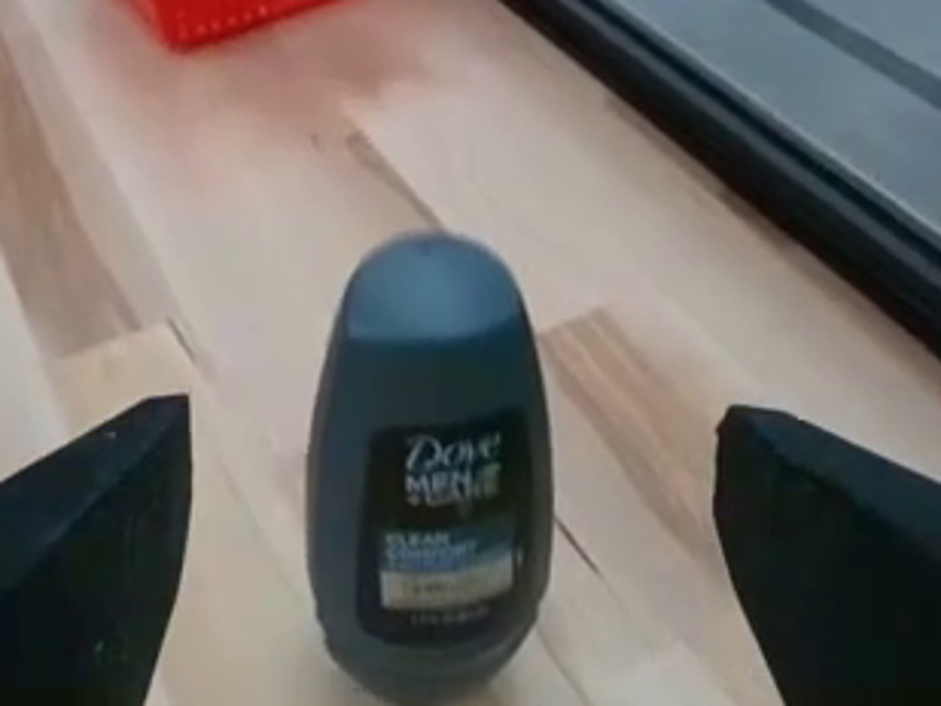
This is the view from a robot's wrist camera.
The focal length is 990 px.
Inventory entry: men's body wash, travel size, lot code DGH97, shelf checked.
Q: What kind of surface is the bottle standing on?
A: a light wooden surface
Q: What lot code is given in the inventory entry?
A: DGH97
Q: Determine the physical width of the upright Dove bottle at (427, 464). I need it in cm. A rough figure will do.
A: ~4 centimetres.
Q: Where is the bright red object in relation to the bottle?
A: behind it, to the left
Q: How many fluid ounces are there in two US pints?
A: There are 32 US fluid ounces in two US pints.
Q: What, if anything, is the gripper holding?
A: The gripper is not holding anything.
